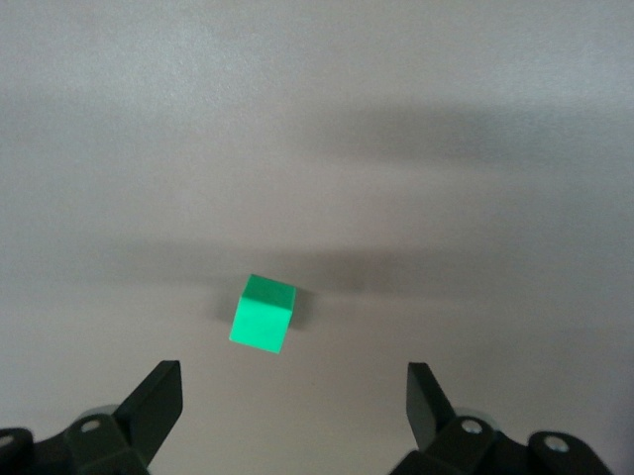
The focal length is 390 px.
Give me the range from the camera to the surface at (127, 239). 27.4 centimeters.
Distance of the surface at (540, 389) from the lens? Roughly 30.0 centimeters from the viewpoint.
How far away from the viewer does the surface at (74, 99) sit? That's 24.3 centimeters.
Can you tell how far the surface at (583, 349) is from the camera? About 28.7 centimeters from the camera.
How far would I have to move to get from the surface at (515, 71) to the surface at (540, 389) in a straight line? 23.7 centimeters or so.
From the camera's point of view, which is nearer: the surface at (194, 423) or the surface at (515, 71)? The surface at (515, 71) is closer.
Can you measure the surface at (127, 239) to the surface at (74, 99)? Roughly 9.7 centimeters in a straight line.
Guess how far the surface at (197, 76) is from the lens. About 23.5 centimeters.
